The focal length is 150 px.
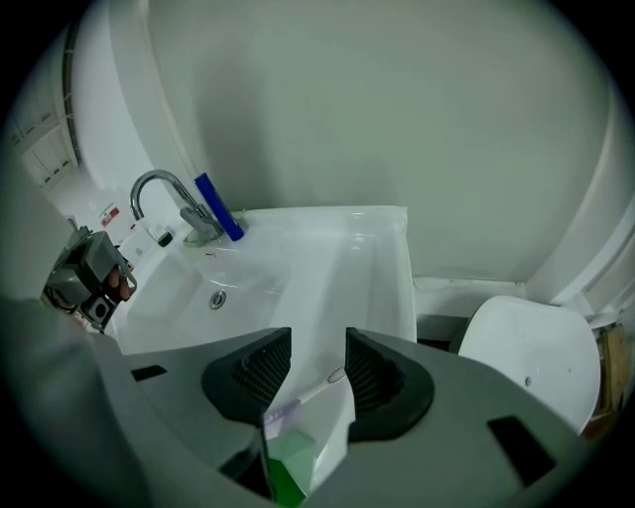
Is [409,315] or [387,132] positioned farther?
[387,132]

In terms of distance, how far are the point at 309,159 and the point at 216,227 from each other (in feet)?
1.043

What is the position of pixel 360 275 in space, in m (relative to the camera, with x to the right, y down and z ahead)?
(0.077, 0.039, 0.264)

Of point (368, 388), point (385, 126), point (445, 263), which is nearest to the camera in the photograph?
point (368, 388)

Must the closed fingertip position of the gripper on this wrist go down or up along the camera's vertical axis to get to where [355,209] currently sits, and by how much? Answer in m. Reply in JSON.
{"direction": "up", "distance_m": 0.143}

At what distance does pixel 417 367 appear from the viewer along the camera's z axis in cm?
4.7

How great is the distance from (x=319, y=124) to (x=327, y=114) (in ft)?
0.100

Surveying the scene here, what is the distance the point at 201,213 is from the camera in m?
0.349

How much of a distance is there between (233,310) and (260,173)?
17.10 inches

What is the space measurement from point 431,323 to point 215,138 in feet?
3.487

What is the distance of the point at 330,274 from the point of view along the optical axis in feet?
0.921

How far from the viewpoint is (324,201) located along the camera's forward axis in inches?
17.72

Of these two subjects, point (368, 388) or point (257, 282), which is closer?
point (368, 388)

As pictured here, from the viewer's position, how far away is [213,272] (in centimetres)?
45.2

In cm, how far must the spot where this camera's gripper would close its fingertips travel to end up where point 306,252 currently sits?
22.4

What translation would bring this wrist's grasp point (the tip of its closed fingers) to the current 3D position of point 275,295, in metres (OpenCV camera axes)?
(-0.107, 0.058, 0.280)

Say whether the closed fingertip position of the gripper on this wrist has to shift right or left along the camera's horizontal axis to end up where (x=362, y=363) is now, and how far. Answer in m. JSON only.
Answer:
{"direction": "right", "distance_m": 0.034}

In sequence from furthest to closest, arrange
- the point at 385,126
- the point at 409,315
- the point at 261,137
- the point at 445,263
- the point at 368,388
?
1. the point at 445,263
2. the point at 261,137
3. the point at 385,126
4. the point at 409,315
5. the point at 368,388

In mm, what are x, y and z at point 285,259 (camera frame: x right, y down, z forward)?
(-71, 12, 320)

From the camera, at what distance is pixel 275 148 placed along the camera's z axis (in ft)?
1.194

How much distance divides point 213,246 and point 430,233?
25.75 inches

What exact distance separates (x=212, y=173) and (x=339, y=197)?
50.6 centimetres

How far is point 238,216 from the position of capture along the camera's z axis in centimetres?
39.7

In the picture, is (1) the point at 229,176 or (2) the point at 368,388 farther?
(1) the point at 229,176

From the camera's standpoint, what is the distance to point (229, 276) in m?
0.428

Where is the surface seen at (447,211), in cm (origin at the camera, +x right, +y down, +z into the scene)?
(36.7, -11.9, 33.7)

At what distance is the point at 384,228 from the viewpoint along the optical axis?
0.935ft
